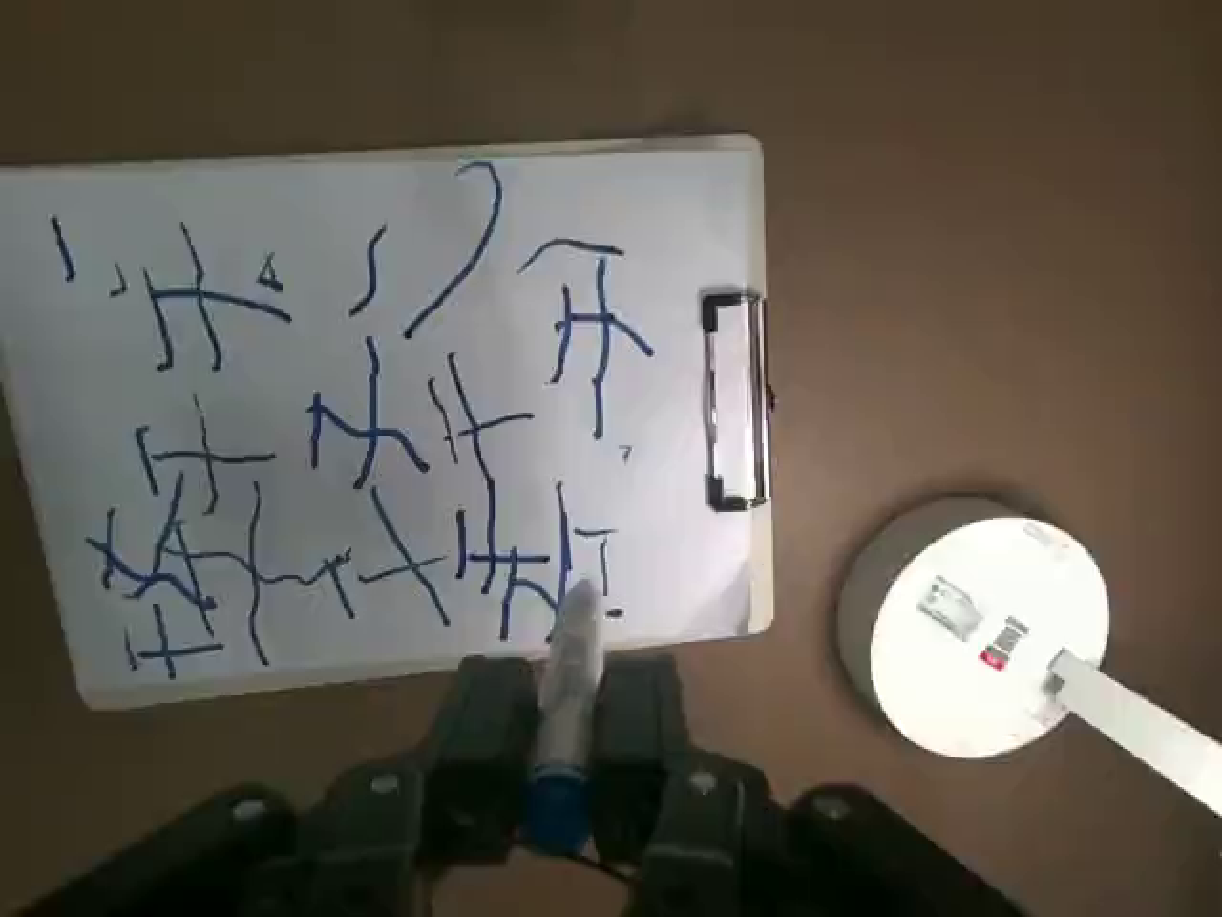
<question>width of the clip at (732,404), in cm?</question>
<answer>Best guess: 3 cm.</answer>
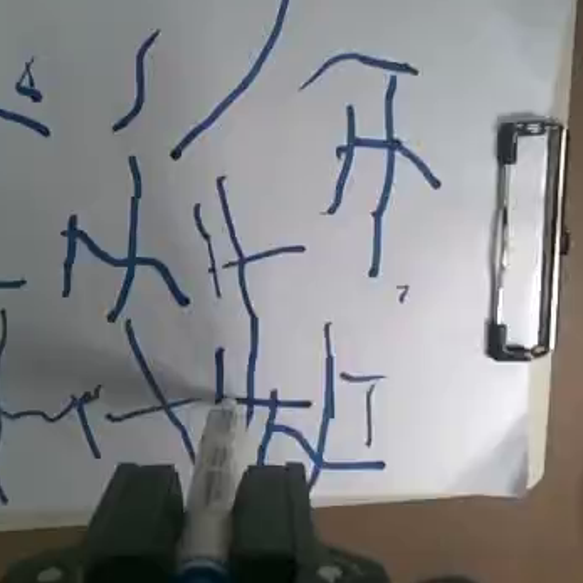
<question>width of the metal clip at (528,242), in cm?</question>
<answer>Best guess: 3 cm.</answer>
